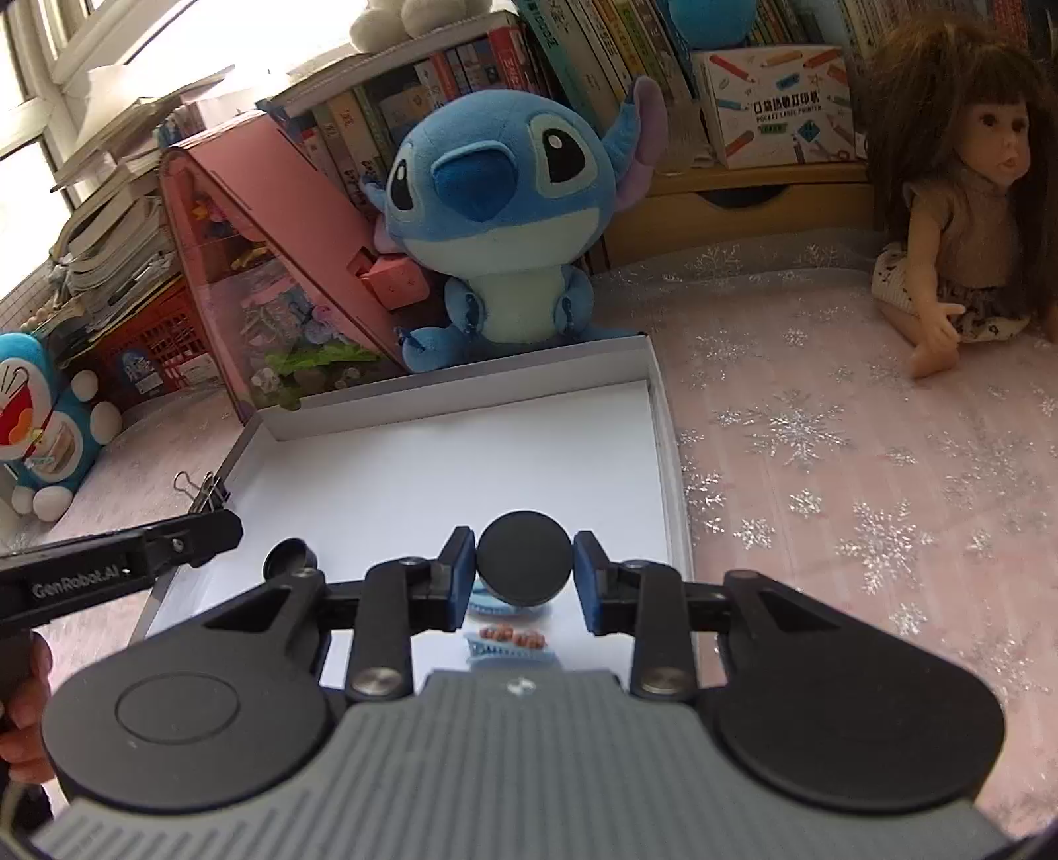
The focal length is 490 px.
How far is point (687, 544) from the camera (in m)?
0.18
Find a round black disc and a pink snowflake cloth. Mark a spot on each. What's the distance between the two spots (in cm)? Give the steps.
Round black disc: pixel (525, 563), depth ≈ 13.4 cm
Pink snowflake cloth: pixel (859, 463), depth ≈ 20.9 cm
Difference in the image plane ≈ 17.3 cm
Depth difference = 20.9 - 13.4 = 7.5 cm
Total distance = √(difference in the image plane² + depth difference²) = √(17.3² + 7.5²) = 18.9 cm
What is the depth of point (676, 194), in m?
0.34
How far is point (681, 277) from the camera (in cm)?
34.9
